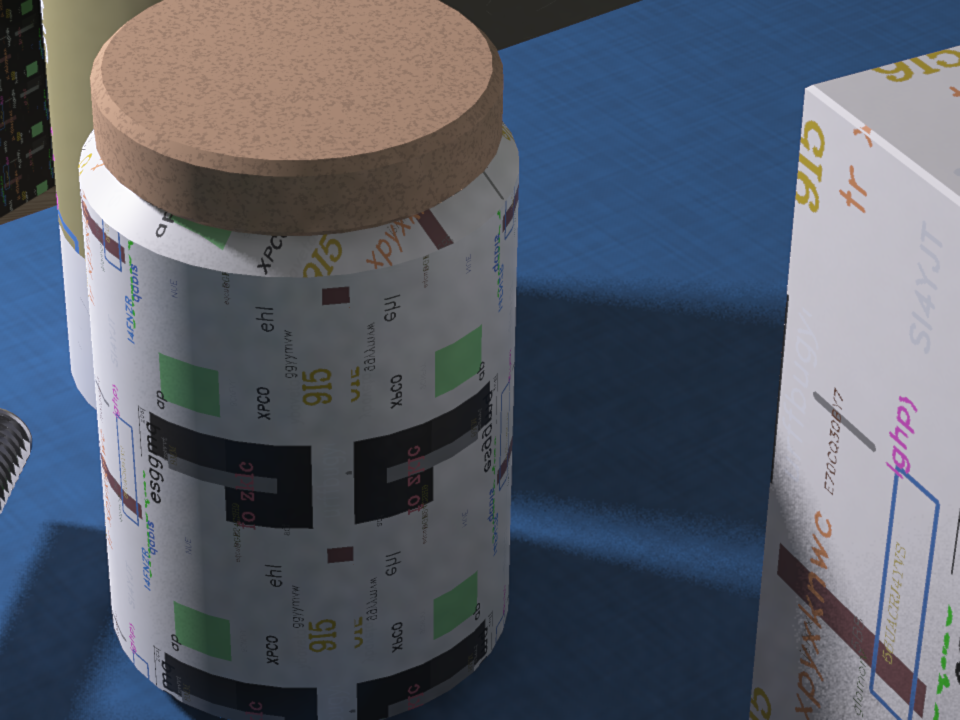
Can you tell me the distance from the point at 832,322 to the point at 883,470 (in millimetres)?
25

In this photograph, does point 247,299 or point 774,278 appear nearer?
point 247,299

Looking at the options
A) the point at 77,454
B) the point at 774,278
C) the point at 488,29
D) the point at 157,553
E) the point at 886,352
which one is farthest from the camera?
the point at 488,29

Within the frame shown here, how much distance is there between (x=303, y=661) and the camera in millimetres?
533

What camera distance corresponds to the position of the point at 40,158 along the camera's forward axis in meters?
2.358

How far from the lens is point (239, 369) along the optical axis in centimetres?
49.7

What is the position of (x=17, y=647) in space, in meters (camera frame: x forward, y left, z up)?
(0.570, 0.092, -0.057)

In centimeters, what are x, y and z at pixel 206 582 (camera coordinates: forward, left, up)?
(52.7, 5.1, -4.1)

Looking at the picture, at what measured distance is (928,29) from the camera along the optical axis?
795mm

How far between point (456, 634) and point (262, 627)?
0.040 m

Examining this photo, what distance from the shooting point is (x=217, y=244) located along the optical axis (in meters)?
0.487

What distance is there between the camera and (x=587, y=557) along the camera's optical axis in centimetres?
59.6

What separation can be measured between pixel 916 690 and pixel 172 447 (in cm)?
14.3

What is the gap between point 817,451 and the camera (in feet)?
1.517

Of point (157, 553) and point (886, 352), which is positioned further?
point (157, 553)

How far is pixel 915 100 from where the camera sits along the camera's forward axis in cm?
43.2

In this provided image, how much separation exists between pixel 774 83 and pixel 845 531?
324mm
